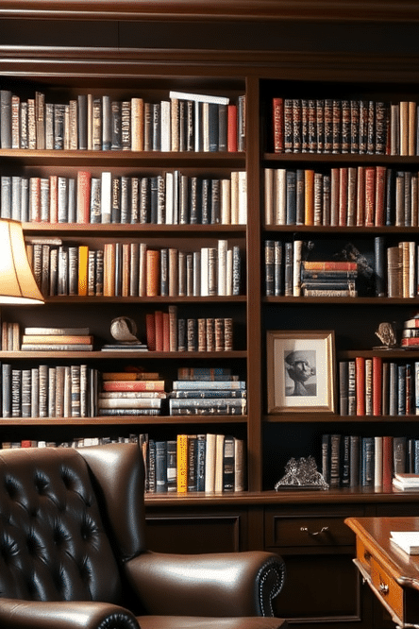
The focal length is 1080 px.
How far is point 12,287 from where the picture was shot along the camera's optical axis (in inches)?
157

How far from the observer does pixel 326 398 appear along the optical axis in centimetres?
459

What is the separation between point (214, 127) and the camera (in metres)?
4.58

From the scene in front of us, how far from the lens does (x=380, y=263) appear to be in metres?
4.63

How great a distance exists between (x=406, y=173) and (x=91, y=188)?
1.32 metres

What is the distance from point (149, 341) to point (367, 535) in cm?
171

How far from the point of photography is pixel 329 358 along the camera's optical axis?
4.60 meters

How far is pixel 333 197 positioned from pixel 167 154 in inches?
27.7

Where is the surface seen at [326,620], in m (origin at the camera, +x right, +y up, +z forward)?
(0.48, -1.27, 4.35)

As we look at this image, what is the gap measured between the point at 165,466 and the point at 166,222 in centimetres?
101

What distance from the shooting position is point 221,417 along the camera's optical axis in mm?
4497

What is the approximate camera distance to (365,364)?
4.52m

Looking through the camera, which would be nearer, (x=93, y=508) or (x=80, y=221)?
(x=93, y=508)

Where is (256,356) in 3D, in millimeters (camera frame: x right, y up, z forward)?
(195, -176, 4506)

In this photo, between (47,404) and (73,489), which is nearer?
(73,489)

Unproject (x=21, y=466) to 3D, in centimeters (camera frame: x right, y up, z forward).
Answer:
(-58, -47, 339)

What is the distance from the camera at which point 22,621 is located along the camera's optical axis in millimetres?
2780

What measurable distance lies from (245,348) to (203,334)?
22cm

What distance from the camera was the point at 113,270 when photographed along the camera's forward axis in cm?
454

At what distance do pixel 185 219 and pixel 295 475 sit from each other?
116 centimetres

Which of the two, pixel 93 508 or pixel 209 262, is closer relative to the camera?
pixel 93 508
